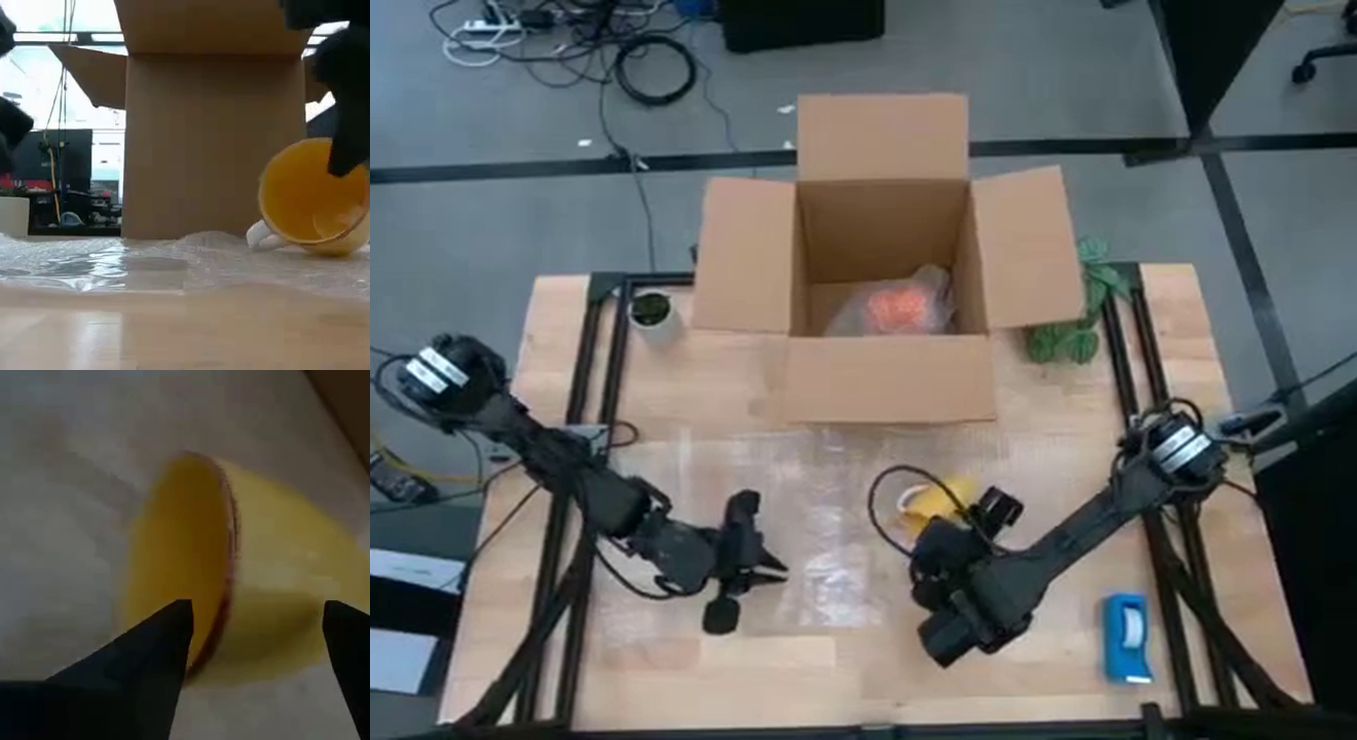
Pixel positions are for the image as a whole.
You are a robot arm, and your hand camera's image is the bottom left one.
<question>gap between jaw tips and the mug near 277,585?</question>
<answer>1.4 cm.</answer>
